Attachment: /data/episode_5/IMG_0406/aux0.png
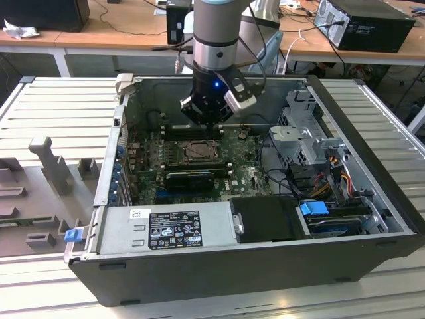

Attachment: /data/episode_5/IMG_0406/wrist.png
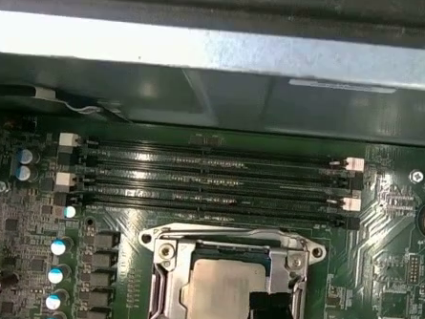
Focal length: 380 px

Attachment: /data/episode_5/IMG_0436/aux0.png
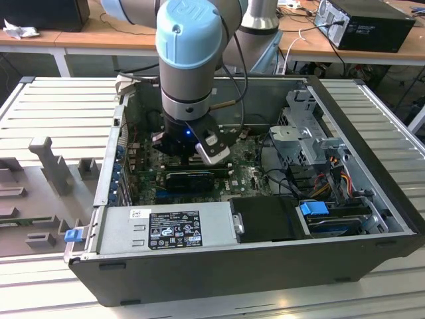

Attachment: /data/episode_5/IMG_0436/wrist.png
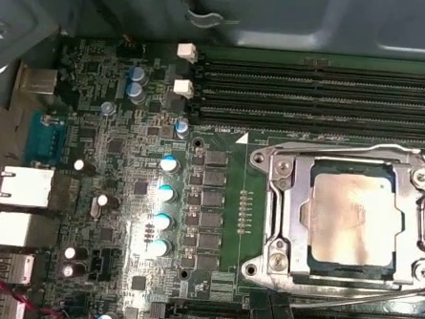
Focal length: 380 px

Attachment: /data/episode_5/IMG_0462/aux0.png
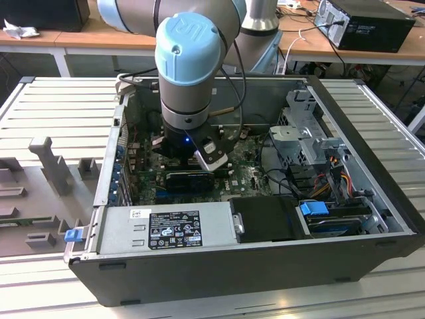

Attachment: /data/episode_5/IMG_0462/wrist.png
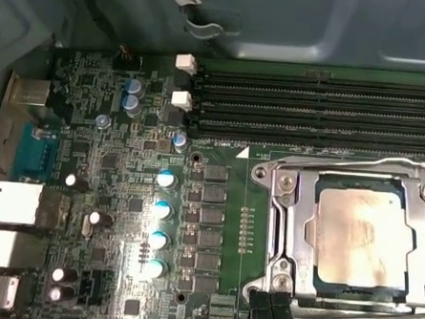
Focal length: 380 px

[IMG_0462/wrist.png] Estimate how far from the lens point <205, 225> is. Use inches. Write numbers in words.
Seven inches.
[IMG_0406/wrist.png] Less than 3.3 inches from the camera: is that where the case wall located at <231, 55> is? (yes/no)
Yes.
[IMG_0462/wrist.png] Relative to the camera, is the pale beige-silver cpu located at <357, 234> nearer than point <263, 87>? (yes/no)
Yes.
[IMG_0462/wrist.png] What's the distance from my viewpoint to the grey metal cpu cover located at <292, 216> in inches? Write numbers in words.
Seven inches.
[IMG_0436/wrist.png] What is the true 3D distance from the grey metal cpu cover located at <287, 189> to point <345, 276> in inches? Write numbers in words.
Two inches.
